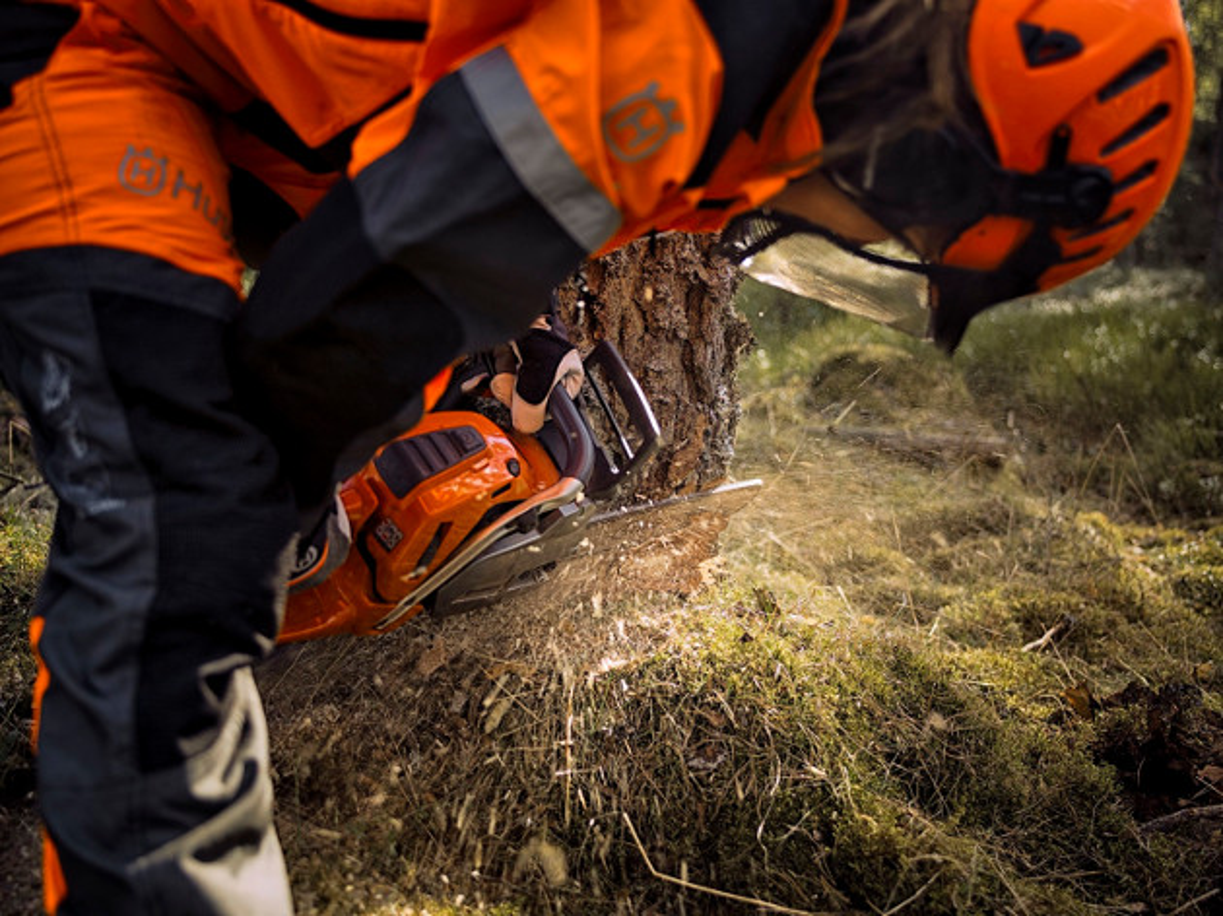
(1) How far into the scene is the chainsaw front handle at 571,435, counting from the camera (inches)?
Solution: roughly 49.4in
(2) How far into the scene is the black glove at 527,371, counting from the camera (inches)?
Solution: roughly 48.2in
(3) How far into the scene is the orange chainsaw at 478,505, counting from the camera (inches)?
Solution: roughly 47.2in
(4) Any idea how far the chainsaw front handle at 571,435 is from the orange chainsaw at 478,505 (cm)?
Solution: roughly 12.7cm
